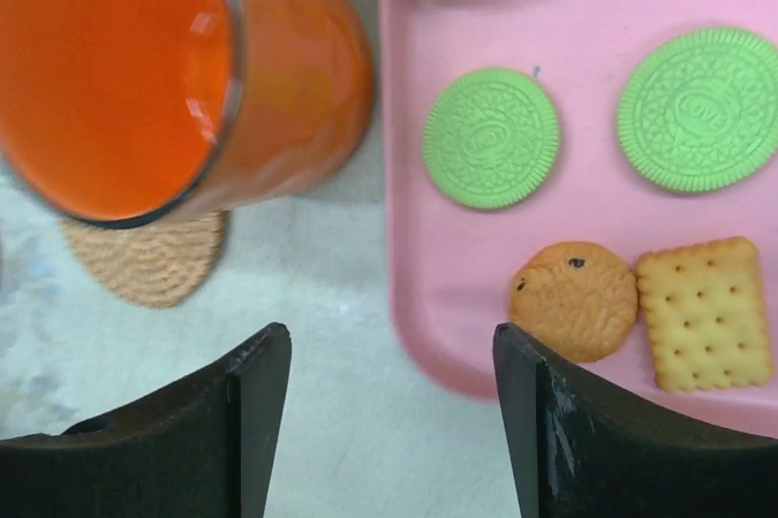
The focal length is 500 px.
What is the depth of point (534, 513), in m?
0.097
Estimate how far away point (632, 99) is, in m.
0.149
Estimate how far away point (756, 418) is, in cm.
16.0
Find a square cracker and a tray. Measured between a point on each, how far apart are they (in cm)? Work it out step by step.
Square cracker: pixel (701, 288), depth ≈ 15.2 cm
Tray: pixel (572, 40), depth ≈ 15.3 cm
Difference in the image plane ≈ 8.6 cm
Depth difference = 15.3 − 15.2 = 0.1 cm
Straight-line distance = √(difference in the image plane² + depth difference²) = √(8.6² + 0.1²) = 8.6 cm
